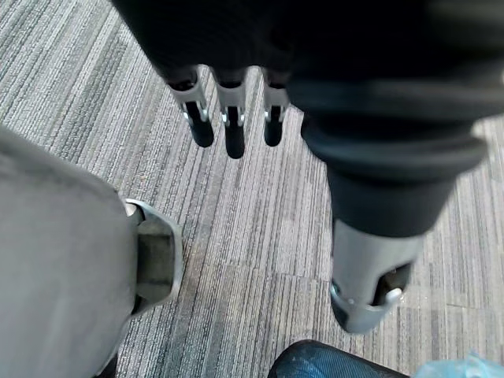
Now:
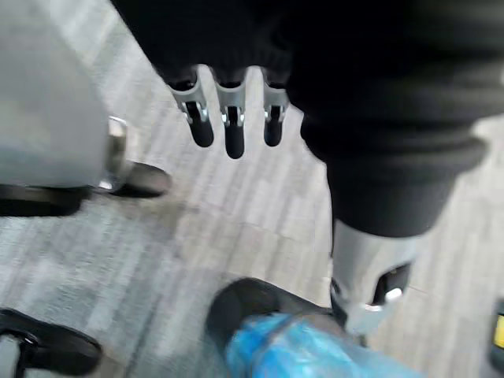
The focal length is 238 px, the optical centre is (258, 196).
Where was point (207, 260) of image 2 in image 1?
[242, 331]
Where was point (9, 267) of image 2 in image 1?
out of view
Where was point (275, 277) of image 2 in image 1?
[323, 333]
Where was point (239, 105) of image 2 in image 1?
on the gripper
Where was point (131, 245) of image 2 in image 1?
[149, 335]
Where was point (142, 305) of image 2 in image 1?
out of view
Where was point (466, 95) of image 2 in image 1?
on the gripper
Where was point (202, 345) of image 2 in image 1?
out of view
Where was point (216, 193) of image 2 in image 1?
[238, 245]
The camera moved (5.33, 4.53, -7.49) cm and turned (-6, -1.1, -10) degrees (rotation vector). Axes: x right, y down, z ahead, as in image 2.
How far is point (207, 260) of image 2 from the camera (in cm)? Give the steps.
Same point in image 1: (242, 331)
Lens distortion: small
Without the rotation = (242, 331) rotated by (6, 1.1, 10) degrees = (227, 296)
Parallax in y = 296 - 260 = 36 px
Pixels from centre = 296 - 196 = 100 px
Depth = (focal length * move down - pixels from centre * move ahead) / parallax = (238 * 4.53 - 100 * (-7.49)) / 36 = (1078.14 - (-749)) / 36 = 1827.14 / 36 = 50.8 cm
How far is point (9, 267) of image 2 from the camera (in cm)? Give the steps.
Same point in image 1: out of view, so can't triangulate
Estimated depth: about 38.5 cm
